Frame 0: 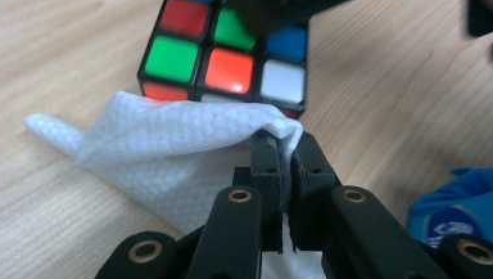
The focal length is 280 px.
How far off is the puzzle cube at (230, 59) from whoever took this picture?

99 millimeters

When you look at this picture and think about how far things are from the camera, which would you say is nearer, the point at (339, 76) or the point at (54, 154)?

The point at (54, 154)

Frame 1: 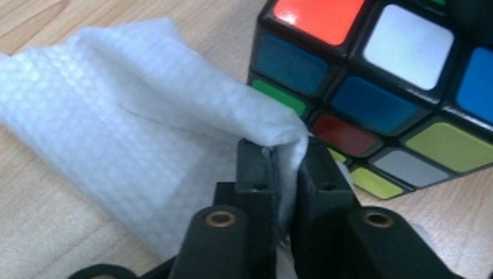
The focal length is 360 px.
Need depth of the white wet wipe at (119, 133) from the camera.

101 millimeters

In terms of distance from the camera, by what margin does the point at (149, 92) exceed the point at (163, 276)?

34 millimeters

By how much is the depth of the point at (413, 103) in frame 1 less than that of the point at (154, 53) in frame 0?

29 millimeters

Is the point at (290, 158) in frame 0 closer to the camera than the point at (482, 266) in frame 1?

Yep

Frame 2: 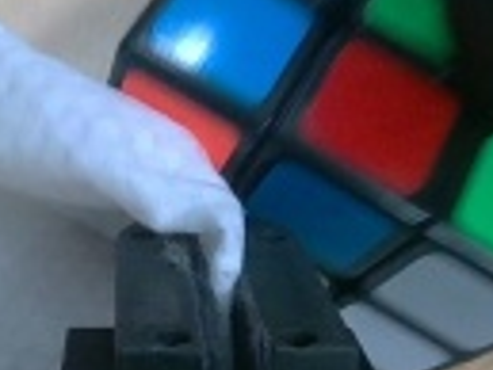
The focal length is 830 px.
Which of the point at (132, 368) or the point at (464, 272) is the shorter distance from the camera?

The point at (132, 368)

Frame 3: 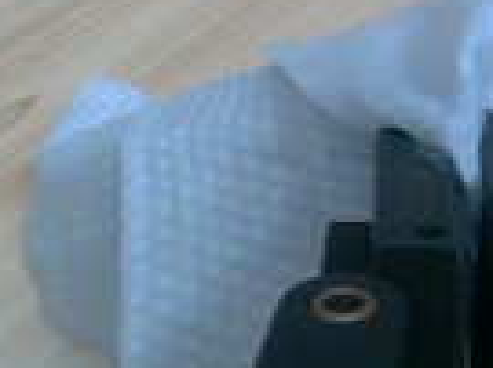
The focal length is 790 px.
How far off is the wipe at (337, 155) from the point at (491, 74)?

25 millimeters

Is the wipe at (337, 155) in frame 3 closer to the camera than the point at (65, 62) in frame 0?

Yep

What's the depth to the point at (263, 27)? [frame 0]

85 millimeters

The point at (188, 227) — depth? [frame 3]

127 millimeters

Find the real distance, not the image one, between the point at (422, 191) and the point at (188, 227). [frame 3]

50 millimeters

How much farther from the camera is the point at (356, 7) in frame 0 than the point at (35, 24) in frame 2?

53 millimeters

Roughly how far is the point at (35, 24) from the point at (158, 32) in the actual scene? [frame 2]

69 millimeters

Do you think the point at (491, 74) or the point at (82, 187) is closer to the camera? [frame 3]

The point at (491, 74)

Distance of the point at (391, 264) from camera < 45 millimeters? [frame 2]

Nope

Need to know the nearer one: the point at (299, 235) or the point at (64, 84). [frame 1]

The point at (299, 235)

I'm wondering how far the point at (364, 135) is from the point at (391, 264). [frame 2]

16 millimeters

